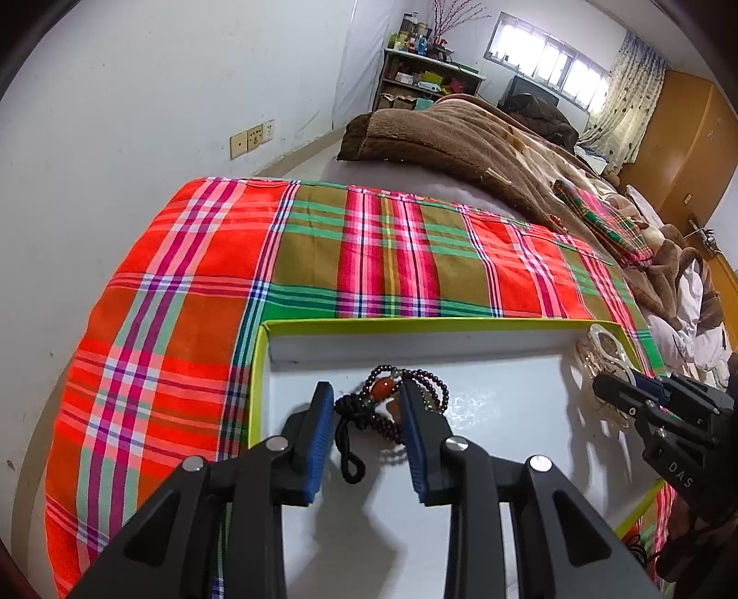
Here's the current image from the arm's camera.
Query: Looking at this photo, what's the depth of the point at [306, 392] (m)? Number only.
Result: 0.134
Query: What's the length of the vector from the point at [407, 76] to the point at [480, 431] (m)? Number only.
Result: 2.297
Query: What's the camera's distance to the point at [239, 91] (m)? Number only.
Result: 0.638
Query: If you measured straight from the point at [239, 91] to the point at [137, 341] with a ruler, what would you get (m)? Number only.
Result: 0.951
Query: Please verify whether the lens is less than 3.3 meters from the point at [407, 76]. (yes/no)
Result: yes
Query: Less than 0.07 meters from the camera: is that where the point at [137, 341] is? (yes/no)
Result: no
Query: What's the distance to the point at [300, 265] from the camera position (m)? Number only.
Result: 0.176
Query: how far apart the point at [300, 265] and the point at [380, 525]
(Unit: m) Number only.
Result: 0.154
